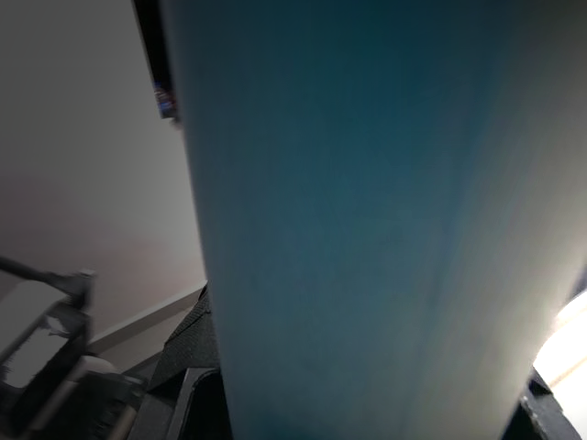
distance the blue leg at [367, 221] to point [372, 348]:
2cm
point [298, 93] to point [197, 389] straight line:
5cm
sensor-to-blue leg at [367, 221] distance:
4cm
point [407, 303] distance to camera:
5cm
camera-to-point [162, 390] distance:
6cm
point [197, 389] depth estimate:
6cm
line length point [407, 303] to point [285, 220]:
2cm
